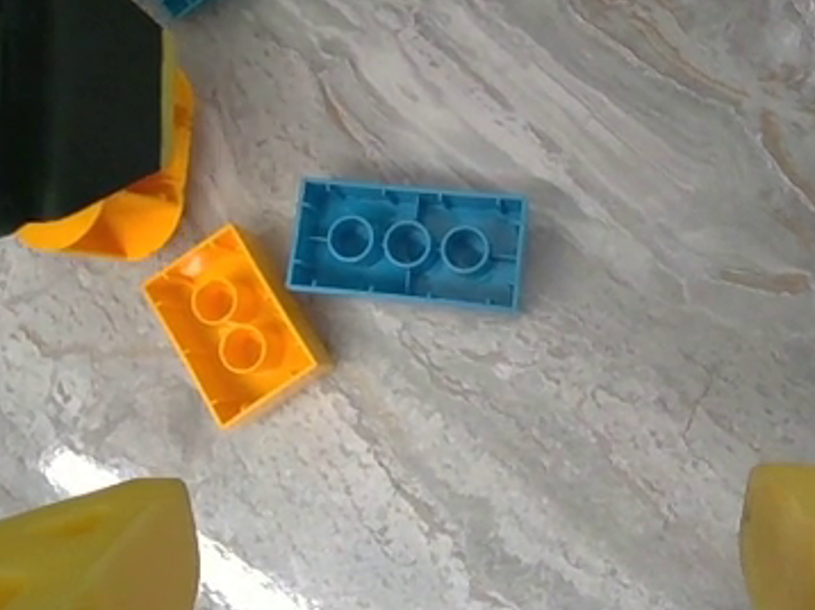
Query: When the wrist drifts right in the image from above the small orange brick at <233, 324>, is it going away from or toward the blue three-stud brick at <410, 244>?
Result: toward
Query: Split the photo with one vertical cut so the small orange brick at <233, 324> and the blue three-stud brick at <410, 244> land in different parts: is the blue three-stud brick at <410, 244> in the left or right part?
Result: right
